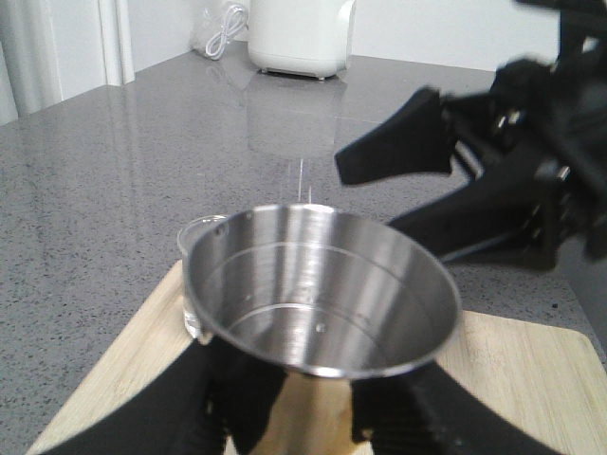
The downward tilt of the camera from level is 30°.
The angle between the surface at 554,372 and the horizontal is 3°.
